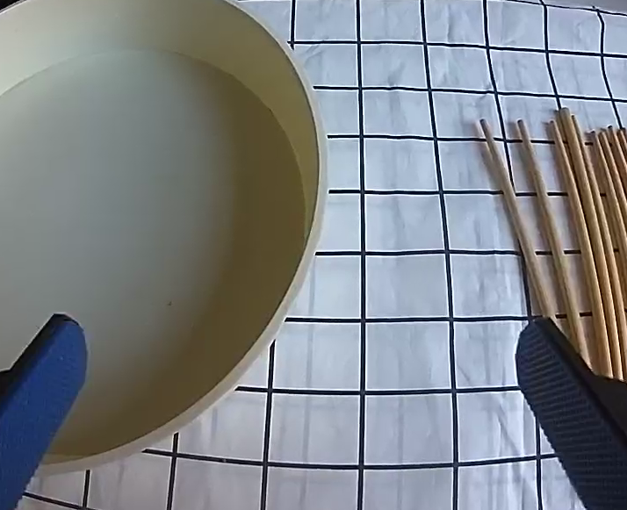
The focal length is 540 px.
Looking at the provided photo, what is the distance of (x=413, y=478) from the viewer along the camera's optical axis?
0.834 feet

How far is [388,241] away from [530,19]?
0.673 feet

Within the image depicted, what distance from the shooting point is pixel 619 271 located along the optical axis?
0.29m

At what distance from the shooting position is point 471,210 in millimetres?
310

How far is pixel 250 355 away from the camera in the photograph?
20.2 centimetres

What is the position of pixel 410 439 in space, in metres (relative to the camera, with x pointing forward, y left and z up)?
(0.263, -0.049, -0.096)

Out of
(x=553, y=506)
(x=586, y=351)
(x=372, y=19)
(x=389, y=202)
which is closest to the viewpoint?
(x=553, y=506)

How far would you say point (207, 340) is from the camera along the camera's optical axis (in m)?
0.26

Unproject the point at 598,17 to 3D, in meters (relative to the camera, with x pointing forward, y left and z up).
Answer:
(0.338, -0.220, 0.171)

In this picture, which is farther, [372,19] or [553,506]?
[372,19]

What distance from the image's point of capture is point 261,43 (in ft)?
0.91

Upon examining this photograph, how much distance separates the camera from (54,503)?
0.25m

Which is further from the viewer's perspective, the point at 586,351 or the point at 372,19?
the point at 372,19

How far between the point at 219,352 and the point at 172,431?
0.07 metres

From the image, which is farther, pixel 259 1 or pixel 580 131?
pixel 259 1

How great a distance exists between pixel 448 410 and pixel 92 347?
185mm

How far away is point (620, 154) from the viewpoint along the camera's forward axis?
319 mm

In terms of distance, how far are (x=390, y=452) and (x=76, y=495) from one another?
16.7 centimetres

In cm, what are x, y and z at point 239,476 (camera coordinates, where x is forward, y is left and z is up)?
(25.8, 3.7, -11.4)

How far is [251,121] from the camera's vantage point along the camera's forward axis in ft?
1.02

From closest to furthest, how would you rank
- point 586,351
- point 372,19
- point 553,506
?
point 553,506, point 586,351, point 372,19

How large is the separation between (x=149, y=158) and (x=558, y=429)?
0.27 metres

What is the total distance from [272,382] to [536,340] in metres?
0.19
